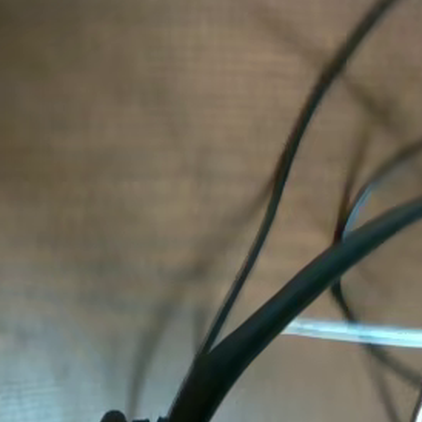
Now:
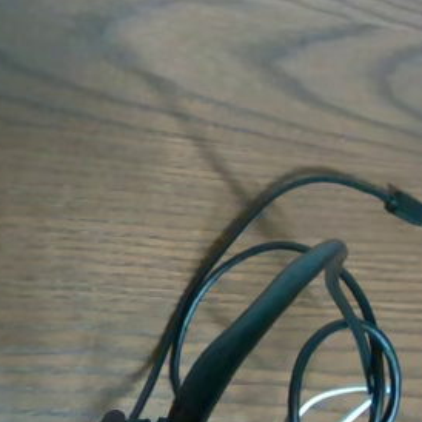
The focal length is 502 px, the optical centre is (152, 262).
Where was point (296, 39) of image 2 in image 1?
out of view
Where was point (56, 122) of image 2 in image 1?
out of view
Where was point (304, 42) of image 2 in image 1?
out of view
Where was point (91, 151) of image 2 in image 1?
out of view
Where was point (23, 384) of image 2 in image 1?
[125, 215]
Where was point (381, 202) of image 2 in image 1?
out of view
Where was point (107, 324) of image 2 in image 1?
[208, 148]
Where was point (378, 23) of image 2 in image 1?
out of view
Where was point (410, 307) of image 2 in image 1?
out of view
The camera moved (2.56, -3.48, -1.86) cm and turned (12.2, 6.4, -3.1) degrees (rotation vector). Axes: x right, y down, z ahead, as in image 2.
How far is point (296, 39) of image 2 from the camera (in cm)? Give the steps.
Same point in image 1: out of view, so can't triangulate
Estimated depth ~ 32.9 cm
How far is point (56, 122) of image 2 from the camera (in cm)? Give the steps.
Same point in image 1: out of view, so can't triangulate
Estimated depth ~ 27.5 cm
